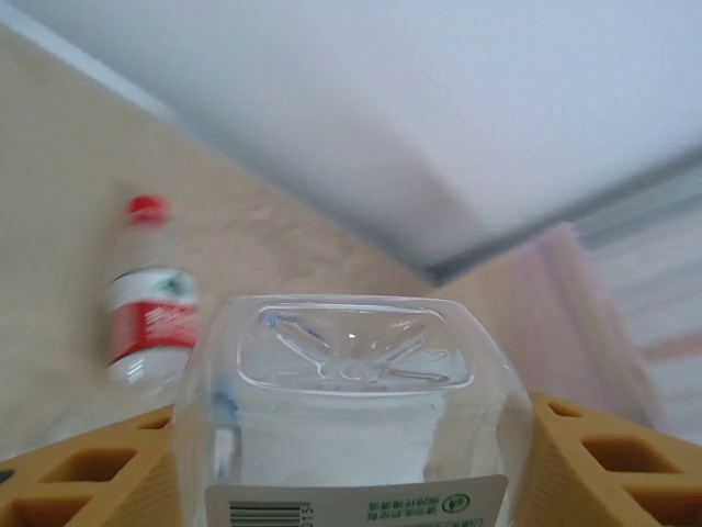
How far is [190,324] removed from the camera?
1.069ft

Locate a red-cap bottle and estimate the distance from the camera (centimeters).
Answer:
(147,318), 30.4 centimeters

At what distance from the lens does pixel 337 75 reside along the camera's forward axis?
22.67 inches

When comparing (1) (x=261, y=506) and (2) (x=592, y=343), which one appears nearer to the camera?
(1) (x=261, y=506)

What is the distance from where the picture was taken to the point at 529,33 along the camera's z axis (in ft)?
1.81

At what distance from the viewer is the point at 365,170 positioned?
2.423 feet

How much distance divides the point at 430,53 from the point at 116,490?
60.4 centimetres

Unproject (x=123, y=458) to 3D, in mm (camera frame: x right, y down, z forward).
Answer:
(-37, 33, 70)

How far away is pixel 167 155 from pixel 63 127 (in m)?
0.10

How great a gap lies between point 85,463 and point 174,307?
26.2 cm

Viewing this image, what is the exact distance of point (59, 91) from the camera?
395 millimetres

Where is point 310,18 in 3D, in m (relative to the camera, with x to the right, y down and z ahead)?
(-0.042, -0.289, 0.506)

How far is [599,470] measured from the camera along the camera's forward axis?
0.06 m

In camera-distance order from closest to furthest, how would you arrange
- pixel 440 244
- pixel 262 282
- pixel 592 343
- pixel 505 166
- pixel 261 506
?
pixel 261 506 → pixel 592 343 → pixel 262 282 → pixel 505 166 → pixel 440 244

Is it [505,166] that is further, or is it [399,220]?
[399,220]

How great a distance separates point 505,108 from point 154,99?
495mm

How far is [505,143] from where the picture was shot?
71.6cm

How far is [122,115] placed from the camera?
17.38 inches
